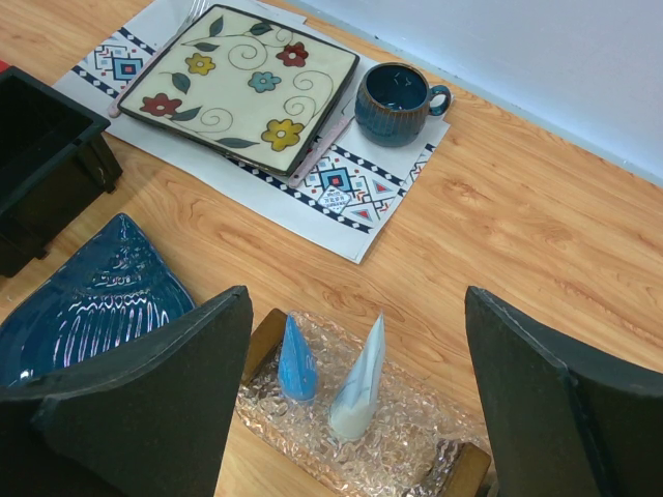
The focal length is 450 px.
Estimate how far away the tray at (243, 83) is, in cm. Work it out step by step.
Physical size ≈ 21.4 cm
Edges: (164, 52), (325, 119)
Size in the image = √((325 − 164)² + (119 − 52)²) = 174 px
Depth = focal length × physical size ÷ size in the image = 450 × 21.4 ÷ 174 = 55.3 cm
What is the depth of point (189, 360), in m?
0.096
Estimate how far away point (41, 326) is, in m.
0.363
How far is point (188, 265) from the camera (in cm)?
43.2
